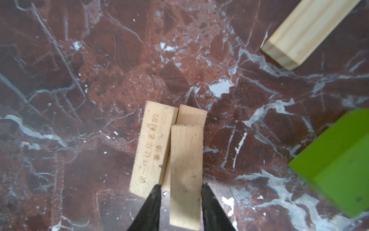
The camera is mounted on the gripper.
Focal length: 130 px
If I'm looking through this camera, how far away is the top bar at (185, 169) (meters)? about 0.101 metres
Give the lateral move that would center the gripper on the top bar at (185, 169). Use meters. right: 0.006 metres
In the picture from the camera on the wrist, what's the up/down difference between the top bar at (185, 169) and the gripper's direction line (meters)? up: 0.007 metres
